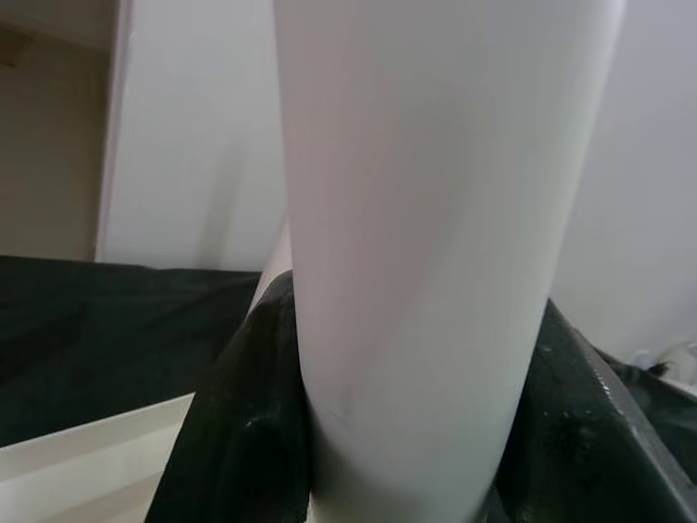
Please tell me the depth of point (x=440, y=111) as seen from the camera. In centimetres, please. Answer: Maybe 5.3 cm.
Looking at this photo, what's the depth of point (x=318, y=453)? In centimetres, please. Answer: 6.4 cm from the camera.
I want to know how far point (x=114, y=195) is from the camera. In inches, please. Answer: I'd say 15.8 in.
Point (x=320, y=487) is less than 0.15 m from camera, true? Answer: yes
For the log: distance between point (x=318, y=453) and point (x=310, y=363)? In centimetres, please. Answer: Around 1.4 cm.
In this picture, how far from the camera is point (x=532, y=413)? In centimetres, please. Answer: That's 5.8 cm.
